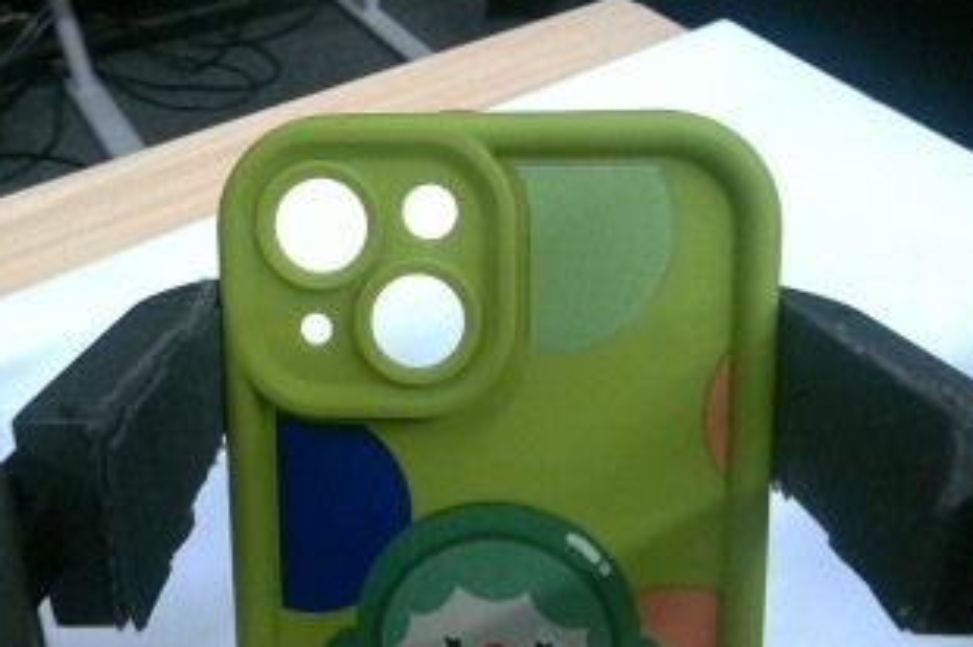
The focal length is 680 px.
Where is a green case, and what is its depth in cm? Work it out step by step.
Pixel: (503, 271)
Opposite edges: (227, 384), (770, 384)
Span in the image = 770 − 227 = 543 px
Actual span ≈ 6.7 cm
Depth = focal length × actual span / span in the image = 680 × 6.7 / 543 = 8.4 cm
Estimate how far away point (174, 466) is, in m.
0.074
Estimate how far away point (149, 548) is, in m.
0.070
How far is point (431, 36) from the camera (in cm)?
179.9
